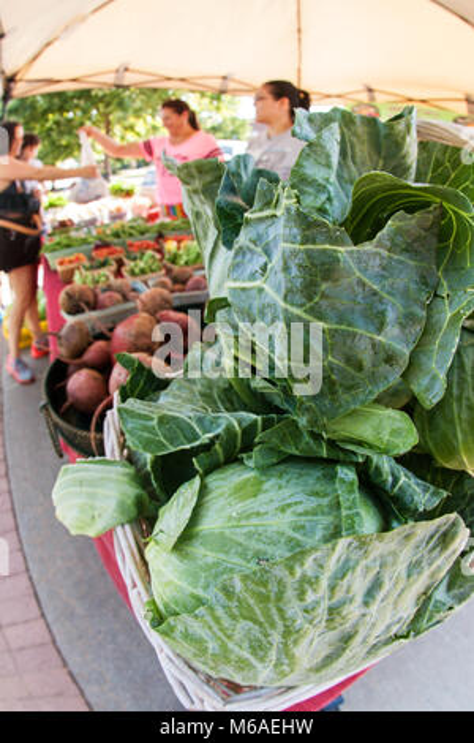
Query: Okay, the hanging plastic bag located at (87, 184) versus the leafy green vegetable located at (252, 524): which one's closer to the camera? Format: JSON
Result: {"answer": "leafy green vegetable"}
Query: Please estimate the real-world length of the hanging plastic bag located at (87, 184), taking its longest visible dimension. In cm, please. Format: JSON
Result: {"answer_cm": 37.6}
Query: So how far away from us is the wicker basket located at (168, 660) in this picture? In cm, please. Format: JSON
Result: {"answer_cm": 54.6}
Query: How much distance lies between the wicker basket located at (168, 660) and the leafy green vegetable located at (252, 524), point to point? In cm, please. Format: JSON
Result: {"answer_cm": 14.9}
